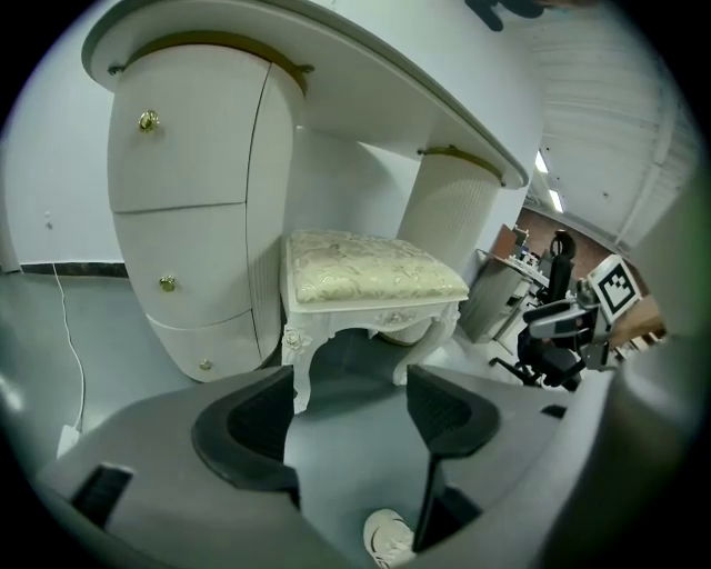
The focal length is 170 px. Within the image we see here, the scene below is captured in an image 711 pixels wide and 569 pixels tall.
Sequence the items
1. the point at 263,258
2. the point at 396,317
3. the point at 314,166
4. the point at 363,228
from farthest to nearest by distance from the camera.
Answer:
the point at 363,228
the point at 314,166
the point at 263,258
the point at 396,317

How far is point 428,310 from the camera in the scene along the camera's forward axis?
311 mm

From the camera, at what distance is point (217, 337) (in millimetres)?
299

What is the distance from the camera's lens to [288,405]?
7.6cm

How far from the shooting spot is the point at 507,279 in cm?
111.9

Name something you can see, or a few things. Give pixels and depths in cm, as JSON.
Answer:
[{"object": "stool", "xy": [366, 288], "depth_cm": 22.1}]

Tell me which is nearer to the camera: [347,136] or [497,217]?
[347,136]

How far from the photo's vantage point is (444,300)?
1.002 ft

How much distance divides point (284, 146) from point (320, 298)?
323 mm

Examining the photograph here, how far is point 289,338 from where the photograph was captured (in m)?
0.216

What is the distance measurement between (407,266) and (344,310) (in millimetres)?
149

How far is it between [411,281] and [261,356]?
47.0 centimetres

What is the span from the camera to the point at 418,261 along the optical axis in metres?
0.334

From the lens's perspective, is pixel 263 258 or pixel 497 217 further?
pixel 497 217

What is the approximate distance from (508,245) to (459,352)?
1328 mm

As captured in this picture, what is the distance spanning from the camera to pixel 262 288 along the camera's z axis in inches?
14.46

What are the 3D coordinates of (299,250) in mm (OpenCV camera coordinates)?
(-97, -60, 270)

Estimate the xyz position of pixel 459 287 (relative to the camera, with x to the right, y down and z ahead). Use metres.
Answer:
(0.214, 0.002, 0.320)
